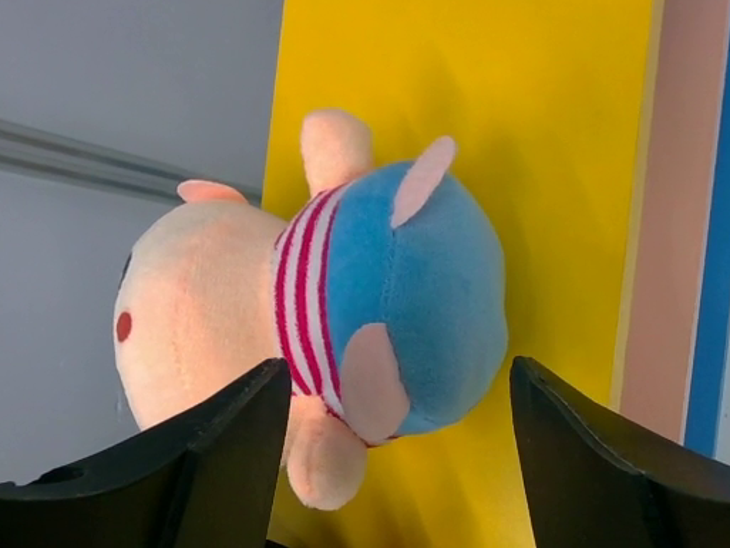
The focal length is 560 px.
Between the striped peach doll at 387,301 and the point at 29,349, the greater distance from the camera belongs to the point at 29,349.
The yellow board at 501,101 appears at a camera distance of 220 mm.
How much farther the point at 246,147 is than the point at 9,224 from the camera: 149 mm.
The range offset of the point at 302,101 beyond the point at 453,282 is 137 mm.
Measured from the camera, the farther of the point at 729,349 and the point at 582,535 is the point at 729,349.
